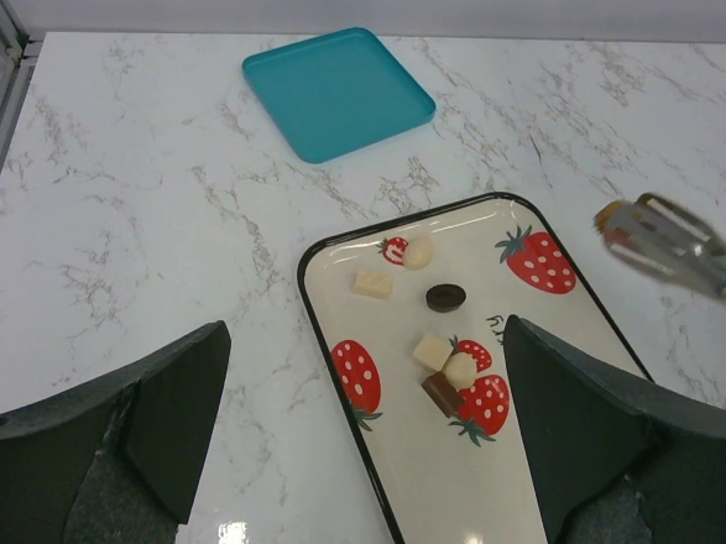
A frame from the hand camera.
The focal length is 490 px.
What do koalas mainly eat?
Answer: Koalas mainly eat eucalyptus leaves.
What's the along-axis gap between the gripper tips and the cream square near (x=372, y=284)? No need to be exact. Write numbers in words.
Answer: twenty centimetres
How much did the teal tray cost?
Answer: Can't tell from the photo.
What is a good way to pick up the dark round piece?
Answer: Grip it gently by its sides.
How far ahead, along the approach direction, is the cream round near (x=418, y=254) from the gripper fingers? No need to be exact. Write numbers in words.
Answer: twenty-three centimetres
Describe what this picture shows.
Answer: A strawberry-patterned tray holding small cream and brown pieces sits on a marbled white surface near a plain teal tray, with dark gripper fingers in the foreground and a blurry metallic object at the right.
my fingertips and the dark round near (x=444, y=297): how far apart? No need to be exact. Write numbers in words.
Answer: thirty centimetres
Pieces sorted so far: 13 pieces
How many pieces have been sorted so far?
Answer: So far, 13 pieces have been sorted.
